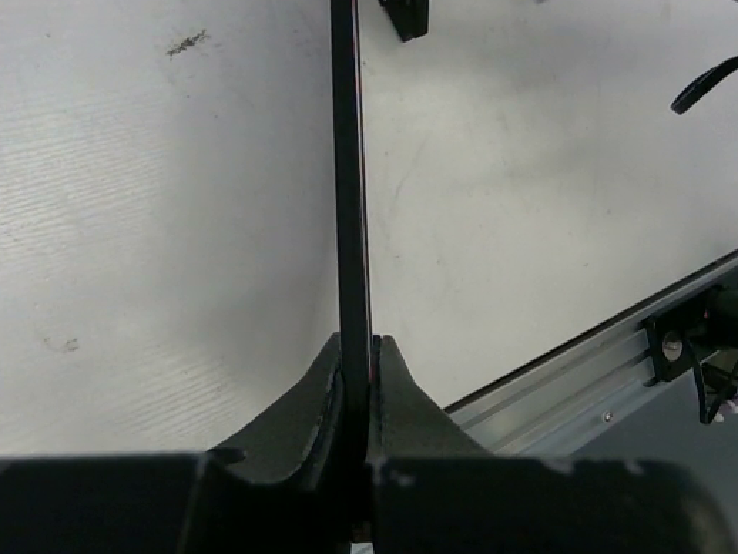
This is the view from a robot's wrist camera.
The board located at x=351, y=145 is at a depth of 13 cm.
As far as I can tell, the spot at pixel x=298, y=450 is 7 cm from the camera.
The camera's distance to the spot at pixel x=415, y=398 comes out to 10 cm.
